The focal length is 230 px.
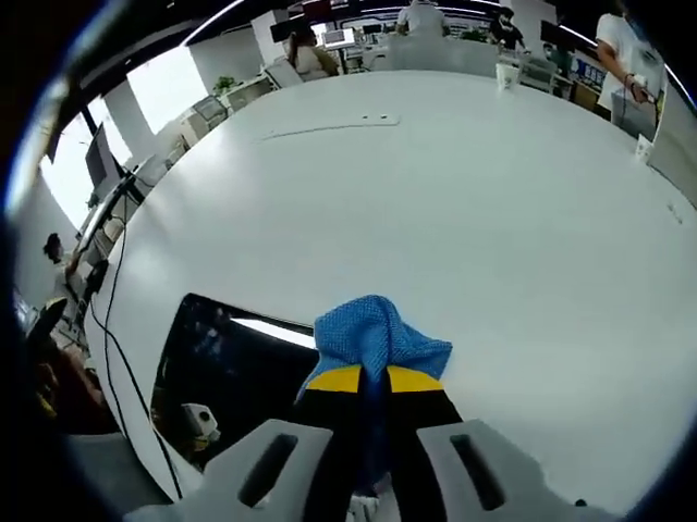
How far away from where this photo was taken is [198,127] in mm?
2583

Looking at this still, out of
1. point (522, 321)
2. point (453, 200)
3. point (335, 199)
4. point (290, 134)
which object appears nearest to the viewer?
point (522, 321)

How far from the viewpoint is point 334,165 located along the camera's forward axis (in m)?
0.27

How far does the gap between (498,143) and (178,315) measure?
460mm

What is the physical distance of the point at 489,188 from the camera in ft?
0.67

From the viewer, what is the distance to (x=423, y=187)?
0.22 m

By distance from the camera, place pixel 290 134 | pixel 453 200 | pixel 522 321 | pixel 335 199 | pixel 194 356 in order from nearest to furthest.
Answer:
pixel 522 321, pixel 194 356, pixel 453 200, pixel 335 199, pixel 290 134

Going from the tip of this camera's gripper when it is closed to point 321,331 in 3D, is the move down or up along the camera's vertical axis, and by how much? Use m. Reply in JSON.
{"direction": "up", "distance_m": 0.019}

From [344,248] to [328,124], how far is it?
11.67 inches

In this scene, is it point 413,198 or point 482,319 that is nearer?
point 482,319

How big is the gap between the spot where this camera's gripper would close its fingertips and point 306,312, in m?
0.07

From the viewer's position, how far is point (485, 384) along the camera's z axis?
0.11 meters

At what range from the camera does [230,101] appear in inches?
97.47

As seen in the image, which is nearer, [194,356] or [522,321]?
[522,321]

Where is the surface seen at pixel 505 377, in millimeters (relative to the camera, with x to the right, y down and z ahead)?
(92, 73, 112)

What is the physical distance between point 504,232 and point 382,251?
11.1cm

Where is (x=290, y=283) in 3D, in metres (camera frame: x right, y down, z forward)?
(-0.058, 0.016, 0.179)

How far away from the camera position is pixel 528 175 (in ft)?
0.69

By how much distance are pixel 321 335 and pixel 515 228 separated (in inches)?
7.21

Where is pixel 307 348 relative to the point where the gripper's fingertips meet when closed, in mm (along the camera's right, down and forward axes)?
(-47, 1, 15)

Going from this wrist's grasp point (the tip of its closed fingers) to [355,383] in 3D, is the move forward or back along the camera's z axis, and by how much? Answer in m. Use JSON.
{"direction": "back", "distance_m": 0.041}

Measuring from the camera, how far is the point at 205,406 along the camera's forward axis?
0.12m

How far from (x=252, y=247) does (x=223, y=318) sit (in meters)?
0.08

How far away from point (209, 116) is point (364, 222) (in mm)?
3194

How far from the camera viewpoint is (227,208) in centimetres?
26.4

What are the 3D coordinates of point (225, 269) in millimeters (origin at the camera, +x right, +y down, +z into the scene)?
(-136, 5, 202)

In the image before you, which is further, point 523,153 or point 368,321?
point 523,153
